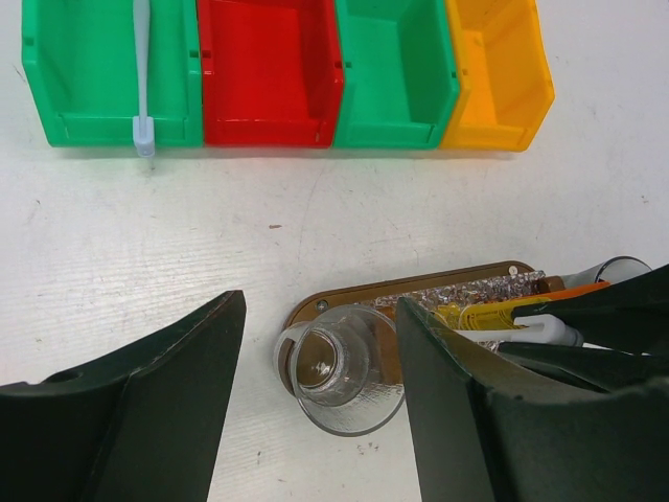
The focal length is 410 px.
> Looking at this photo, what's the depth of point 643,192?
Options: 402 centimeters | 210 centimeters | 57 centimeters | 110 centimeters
57 centimeters
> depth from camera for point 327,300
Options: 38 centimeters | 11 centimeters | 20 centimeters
38 centimeters
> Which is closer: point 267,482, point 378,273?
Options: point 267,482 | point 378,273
point 267,482
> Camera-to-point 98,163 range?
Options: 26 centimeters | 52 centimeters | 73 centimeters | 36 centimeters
36 centimeters
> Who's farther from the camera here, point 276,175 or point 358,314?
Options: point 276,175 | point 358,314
point 276,175
